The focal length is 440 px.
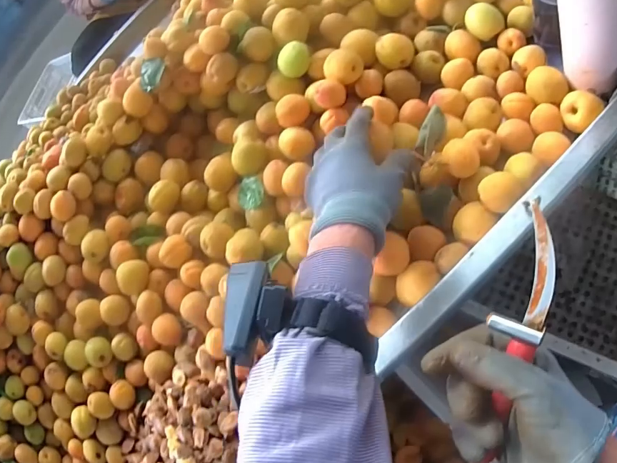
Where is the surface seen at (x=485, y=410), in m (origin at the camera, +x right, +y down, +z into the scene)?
(0.104, 0.112, 0.238)

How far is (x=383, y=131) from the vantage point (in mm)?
449

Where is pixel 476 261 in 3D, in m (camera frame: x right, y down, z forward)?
(0.144, 0.027, 0.360)

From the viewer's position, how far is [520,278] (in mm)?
744

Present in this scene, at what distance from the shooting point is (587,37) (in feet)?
1.012

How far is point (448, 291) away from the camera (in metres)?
0.364

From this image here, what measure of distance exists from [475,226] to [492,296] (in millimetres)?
436

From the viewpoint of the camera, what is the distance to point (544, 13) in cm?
38.4

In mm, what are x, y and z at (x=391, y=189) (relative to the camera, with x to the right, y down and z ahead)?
(67, -34, 352)

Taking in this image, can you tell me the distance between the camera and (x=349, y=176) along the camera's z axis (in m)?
0.357

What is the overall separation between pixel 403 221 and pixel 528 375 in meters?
0.237

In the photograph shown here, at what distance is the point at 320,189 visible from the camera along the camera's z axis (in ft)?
1.233

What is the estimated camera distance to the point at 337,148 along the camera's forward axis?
379 millimetres

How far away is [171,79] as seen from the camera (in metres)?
0.590
